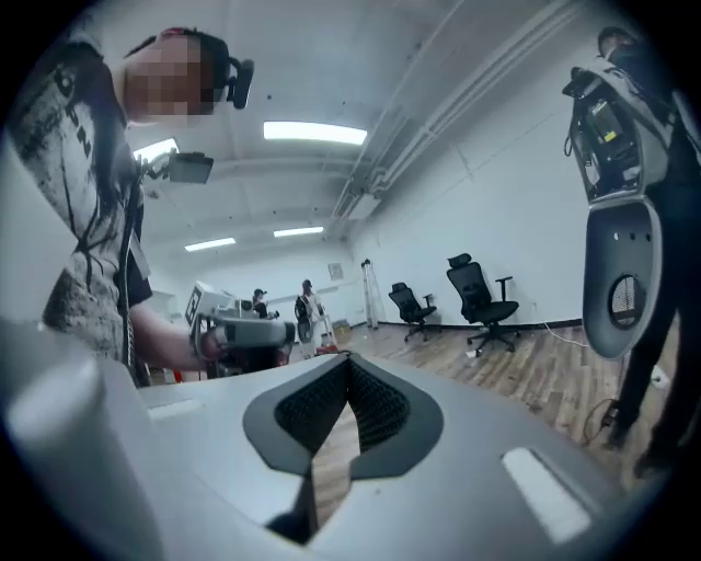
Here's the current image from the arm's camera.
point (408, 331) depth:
3.29 meters
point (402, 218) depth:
3.23 meters
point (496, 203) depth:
1.57 meters
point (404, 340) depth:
2.80 meters
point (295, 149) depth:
2.40 meters
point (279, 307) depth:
4.74 meters
